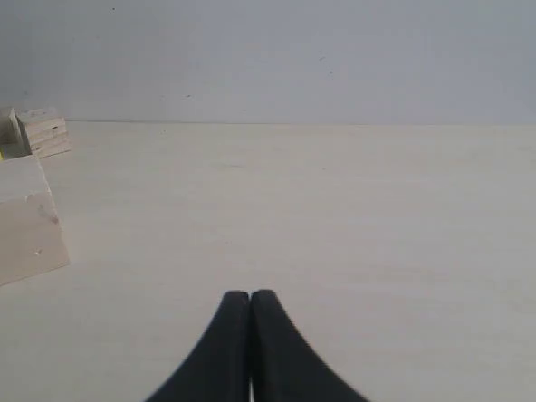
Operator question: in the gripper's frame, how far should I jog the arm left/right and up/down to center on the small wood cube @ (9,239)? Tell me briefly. Shift 19.4cm left and 8.7cm down.
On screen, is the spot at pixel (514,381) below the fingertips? Yes.
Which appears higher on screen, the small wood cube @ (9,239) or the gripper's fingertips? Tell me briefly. In the camera image, the small wood cube @ (9,239) appears higher than the gripper's fingertips.
